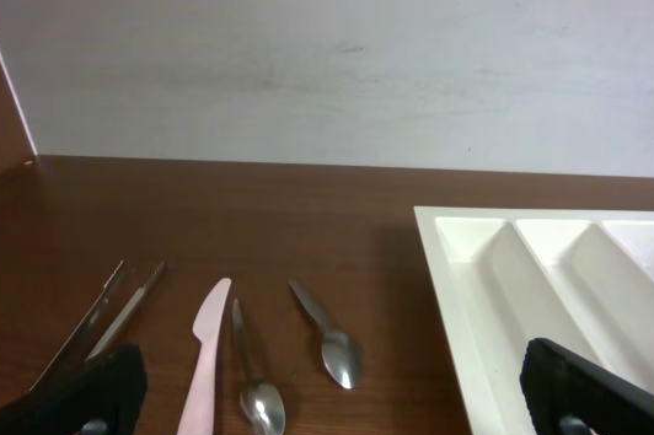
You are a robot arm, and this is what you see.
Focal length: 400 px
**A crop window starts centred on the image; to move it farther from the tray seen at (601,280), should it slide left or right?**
Left.

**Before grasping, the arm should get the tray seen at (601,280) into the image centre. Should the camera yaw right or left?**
Right.

